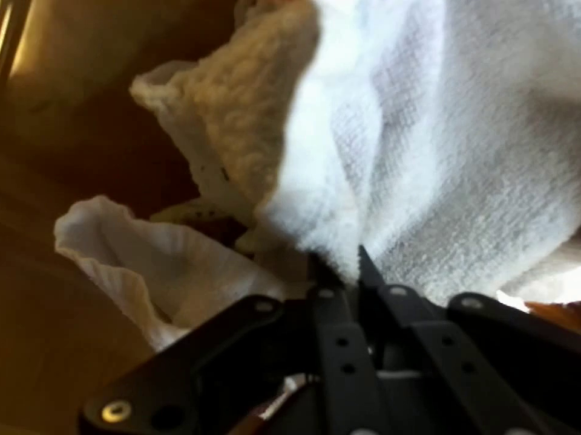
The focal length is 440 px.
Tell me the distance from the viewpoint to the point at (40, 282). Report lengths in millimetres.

309 mm, roughly.

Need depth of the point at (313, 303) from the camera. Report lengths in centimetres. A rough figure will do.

12 cm.

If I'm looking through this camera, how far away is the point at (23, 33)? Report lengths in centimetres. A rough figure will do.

Looks like 19 cm.

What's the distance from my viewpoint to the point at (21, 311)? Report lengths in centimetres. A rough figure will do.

Depth: 29 cm.

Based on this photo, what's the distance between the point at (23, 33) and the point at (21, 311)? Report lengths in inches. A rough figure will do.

Looks like 8 in.

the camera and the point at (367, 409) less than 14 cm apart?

Yes

